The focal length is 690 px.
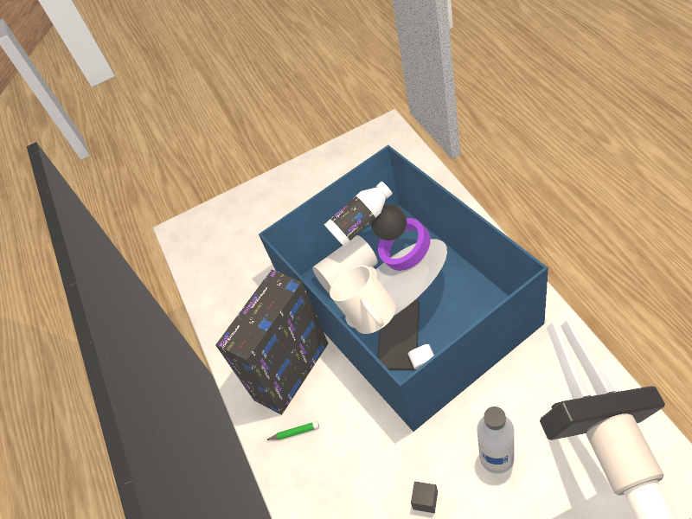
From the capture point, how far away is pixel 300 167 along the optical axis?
1.554 meters

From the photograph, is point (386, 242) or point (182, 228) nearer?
point (386, 242)

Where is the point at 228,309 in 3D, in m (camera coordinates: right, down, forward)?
(-0.231, 0.098, 1.357)

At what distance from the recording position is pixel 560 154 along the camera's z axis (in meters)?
2.443

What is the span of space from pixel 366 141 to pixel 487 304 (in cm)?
51.6

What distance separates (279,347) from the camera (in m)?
1.114

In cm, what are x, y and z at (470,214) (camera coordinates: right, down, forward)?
(21.2, -7.8, 117.7)

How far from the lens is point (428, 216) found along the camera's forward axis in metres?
1.336

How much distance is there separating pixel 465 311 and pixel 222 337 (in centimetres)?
44.5

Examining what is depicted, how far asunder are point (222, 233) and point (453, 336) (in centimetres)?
55.7

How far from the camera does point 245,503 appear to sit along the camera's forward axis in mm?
1500

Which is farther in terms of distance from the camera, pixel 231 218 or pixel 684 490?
pixel 231 218

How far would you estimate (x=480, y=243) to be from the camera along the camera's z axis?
121.3 centimetres

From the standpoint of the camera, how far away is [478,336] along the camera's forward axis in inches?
42.01

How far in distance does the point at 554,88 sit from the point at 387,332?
1.764 meters

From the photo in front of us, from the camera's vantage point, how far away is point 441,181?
4.751 feet
